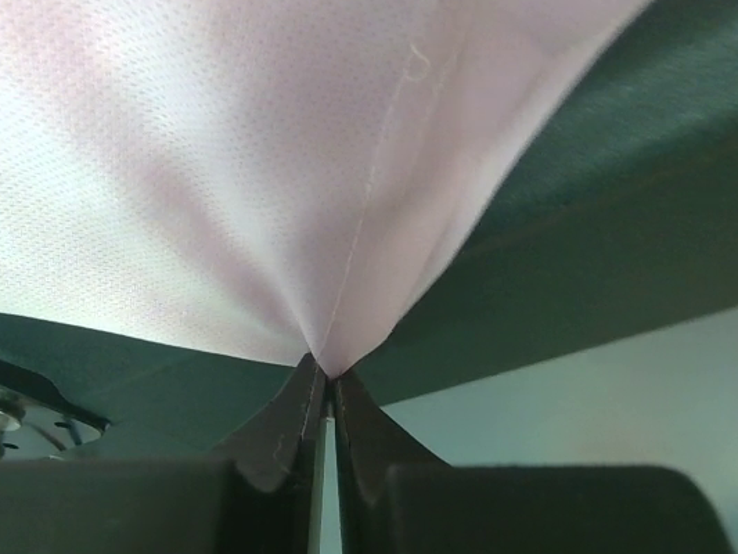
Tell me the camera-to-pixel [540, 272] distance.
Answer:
12.8 centimetres.
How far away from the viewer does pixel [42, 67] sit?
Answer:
9.5 centimetres.
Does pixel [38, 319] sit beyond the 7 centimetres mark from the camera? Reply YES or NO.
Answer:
YES.
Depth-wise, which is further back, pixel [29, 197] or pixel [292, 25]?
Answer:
Pixel [29, 197].
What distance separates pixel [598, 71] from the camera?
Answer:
9.1 centimetres.
